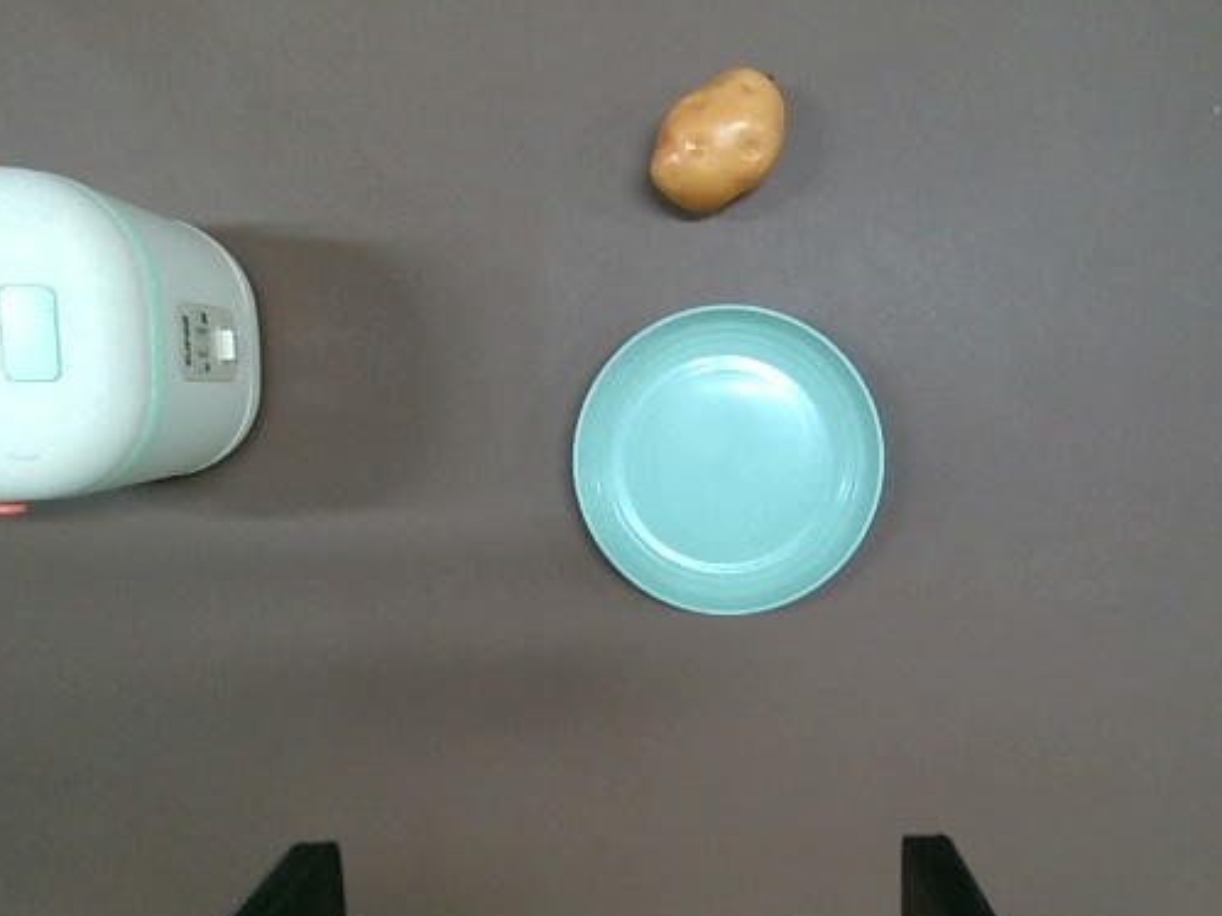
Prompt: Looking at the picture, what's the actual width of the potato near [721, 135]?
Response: 8.8 centimeters wide.

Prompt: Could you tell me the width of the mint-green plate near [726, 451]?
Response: Around 19.8 centimeters across.

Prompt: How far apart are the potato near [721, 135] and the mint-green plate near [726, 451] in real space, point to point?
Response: approx 19.4 centimeters

